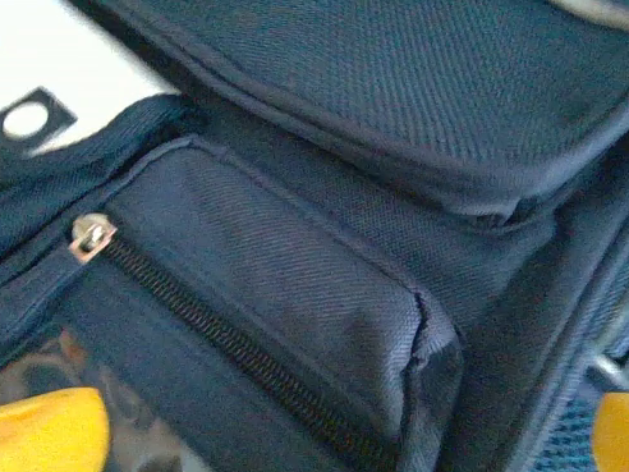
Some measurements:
Say the depth of the spot at (72, 429). Use inches. Tell me briefly.

From where the picture was taken, the spot at (72, 429) is about 3.4 in away.

Less than 3 in between the lens and the spot at (108, 118)?

No

What's the camera depth reading for the spot at (212, 202)? Use inches. Tell me briefly.

From the lens, the spot at (212, 202) is about 6.8 in away.

From the camera's viewpoint, is the spot at (90, 467) closer in than the spot at (109, 69)?

Yes

depth from camera for the spot at (65, 189)
Use inches. Tell me briefly.

The estimated depth of the spot at (65, 189) from the camera is 7.0 in.

Distance of the spot at (192, 149) from the lens? Use inches. Tell me briefly.

The camera sees the spot at (192, 149) at a depth of 7.2 in.

